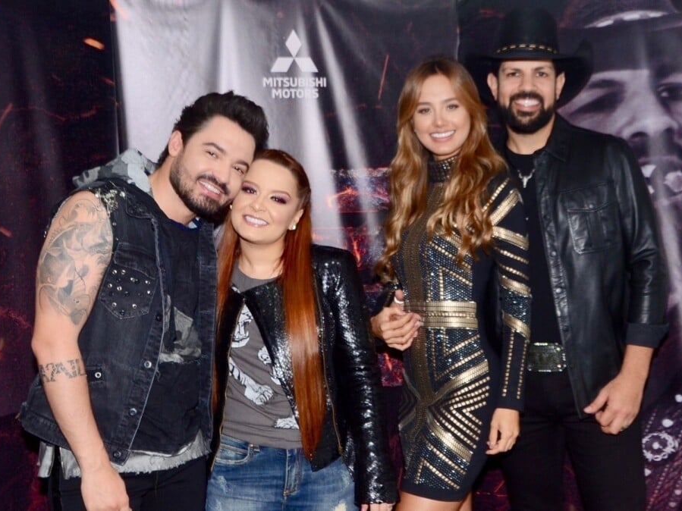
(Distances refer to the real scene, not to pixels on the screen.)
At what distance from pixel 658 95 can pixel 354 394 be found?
6.56 ft

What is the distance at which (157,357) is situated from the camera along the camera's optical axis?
2.49 meters

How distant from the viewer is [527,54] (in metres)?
3.12

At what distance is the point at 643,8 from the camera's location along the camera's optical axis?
3.61 metres

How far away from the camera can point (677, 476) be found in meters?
3.76

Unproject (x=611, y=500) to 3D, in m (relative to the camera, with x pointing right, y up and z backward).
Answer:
(0.97, -0.88, -2.97)

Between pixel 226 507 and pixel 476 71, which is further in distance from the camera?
pixel 476 71

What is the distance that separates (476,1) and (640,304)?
1551mm

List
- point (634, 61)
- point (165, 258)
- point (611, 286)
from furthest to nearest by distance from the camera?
point (634, 61)
point (611, 286)
point (165, 258)

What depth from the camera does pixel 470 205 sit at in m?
2.81

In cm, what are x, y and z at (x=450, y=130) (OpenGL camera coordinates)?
(38, 43, -288)

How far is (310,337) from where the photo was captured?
8.78ft

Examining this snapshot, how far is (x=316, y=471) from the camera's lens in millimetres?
2698

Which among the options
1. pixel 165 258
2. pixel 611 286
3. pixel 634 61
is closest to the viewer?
pixel 165 258

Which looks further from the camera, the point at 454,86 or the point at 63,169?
the point at 63,169

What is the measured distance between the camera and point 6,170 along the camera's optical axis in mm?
3632

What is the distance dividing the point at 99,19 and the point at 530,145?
1.97 metres

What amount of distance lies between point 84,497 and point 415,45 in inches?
93.2

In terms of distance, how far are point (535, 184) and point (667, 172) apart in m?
0.93

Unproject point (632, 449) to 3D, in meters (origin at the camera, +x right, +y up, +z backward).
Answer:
(1.07, -0.71, -3.02)

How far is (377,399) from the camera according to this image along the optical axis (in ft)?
9.01

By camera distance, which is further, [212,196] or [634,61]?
[634,61]

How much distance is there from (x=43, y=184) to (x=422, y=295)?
183 cm
